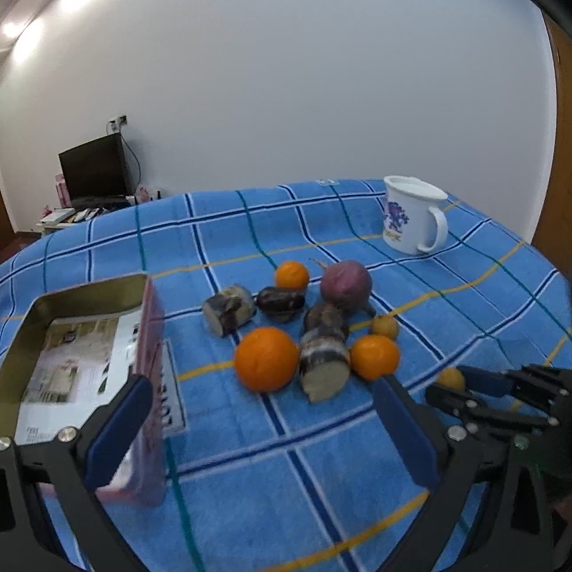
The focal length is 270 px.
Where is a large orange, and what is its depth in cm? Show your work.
Location: (265, 358)
Opposite edges: (242, 383), (289, 336)
Size in the image = sqrt((289 - 242)**2 + (383 - 336)**2) = 66 px
Actual size ~ 4.7 cm
Depth = focal length * actual size / size in the image = 270 * 4.7 / 66 = 19.2 cm
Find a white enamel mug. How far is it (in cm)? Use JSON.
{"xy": [415, 221], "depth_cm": 31.2}
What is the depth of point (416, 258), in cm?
34.0
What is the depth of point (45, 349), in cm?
22.1
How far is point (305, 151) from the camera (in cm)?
113.9
